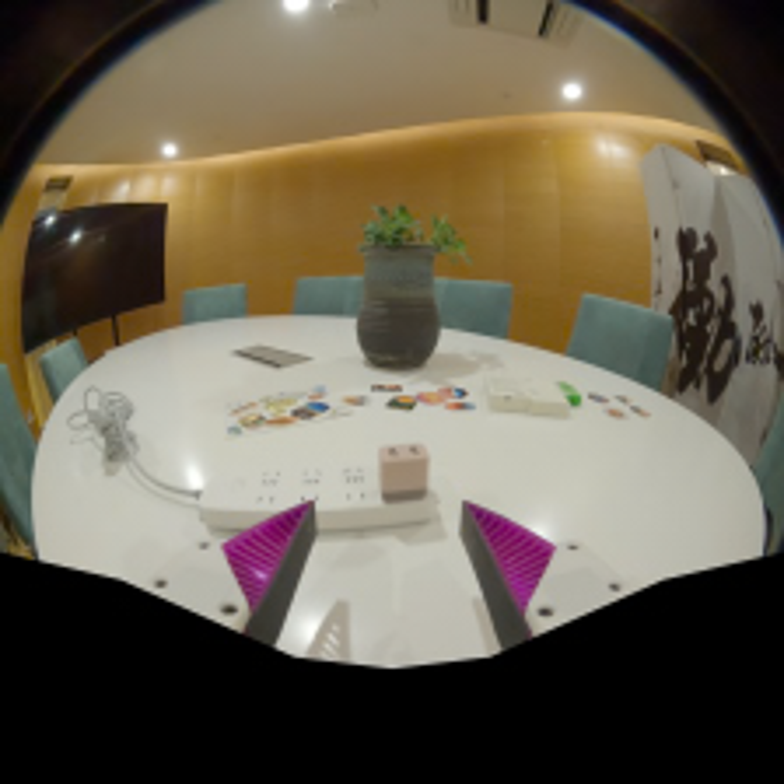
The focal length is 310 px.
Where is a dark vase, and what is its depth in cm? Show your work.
Position in the image: (397, 323)
Endpoints: (399, 250), (399, 365)
Size in pixels = 365 − 250 = 115 px
Physical size ≈ 25.6 cm
Distance from the camera = focal length × physical size ÷ size in pixels = 310 × 25.6 ÷ 115 = 69.0 cm
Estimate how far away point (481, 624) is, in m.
0.164
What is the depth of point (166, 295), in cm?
250.3
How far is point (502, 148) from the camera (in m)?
1.969
